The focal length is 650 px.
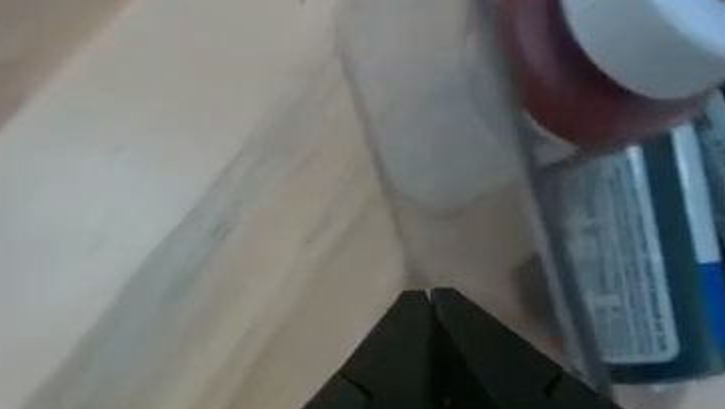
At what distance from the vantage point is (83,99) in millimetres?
153

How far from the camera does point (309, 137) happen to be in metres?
0.164

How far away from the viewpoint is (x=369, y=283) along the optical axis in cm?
16.3

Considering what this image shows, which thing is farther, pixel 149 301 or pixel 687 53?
pixel 149 301

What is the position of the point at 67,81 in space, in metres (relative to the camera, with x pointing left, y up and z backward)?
(0.070, 0.029, -0.153)

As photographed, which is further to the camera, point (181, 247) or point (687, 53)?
point (181, 247)

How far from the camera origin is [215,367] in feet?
0.500

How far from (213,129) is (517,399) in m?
0.114

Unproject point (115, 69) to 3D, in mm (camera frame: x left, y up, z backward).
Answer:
(59, 33, -156)

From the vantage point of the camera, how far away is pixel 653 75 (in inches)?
3.49

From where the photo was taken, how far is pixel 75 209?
150 mm

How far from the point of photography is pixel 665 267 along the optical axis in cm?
13.8

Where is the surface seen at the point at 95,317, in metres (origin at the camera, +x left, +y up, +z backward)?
(0.060, -0.026, -0.148)

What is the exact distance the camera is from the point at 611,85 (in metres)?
0.094

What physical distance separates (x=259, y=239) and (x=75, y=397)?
5.3cm

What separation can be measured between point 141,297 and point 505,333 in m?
0.098

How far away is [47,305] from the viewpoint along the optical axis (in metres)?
0.146

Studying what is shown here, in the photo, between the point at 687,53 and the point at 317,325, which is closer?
the point at 687,53

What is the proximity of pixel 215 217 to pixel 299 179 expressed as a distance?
2.2 centimetres

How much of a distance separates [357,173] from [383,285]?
0.029 meters

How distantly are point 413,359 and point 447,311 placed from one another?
0.056 ft
